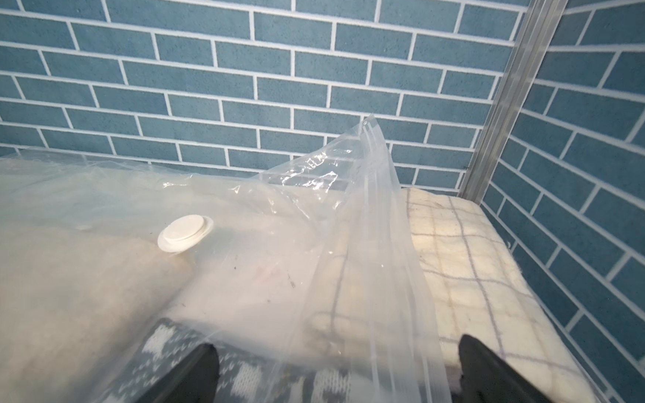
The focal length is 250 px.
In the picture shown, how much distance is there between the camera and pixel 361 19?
0.380m

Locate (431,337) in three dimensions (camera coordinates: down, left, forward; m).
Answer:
(0.100, -0.086, 0.190)

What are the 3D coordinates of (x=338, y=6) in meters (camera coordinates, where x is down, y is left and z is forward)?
(-0.266, -0.024, 0.372)

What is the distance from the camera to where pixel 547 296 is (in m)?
0.335

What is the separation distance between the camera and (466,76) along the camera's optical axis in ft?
1.357

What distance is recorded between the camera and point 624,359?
24.1cm

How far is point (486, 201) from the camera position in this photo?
47.8 cm

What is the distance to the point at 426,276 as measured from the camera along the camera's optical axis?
0.242 meters

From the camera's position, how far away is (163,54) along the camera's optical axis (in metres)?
0.420

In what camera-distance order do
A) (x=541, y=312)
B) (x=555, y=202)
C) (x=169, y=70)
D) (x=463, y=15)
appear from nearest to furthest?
(x=541, y=312)
(x=555, y=202)
(x=463, y=15)
(x=169, y=70)

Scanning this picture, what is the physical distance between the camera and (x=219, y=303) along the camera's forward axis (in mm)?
255

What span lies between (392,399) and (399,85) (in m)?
0.415

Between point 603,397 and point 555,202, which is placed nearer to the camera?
point 603,397

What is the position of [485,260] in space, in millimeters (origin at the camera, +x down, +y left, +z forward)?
(59, -175, 258)

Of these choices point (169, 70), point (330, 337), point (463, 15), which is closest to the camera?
point (330, 337)

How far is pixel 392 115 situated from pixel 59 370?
1.573 feet

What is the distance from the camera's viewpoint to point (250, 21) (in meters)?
0.391

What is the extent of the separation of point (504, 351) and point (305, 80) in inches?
16.43

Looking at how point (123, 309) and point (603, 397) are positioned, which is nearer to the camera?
point (123, 309)

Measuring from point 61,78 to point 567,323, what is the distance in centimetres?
83.9

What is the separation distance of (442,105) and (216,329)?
0.459 metres

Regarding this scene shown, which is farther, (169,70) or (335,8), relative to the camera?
(169,70)

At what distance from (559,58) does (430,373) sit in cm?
43.5
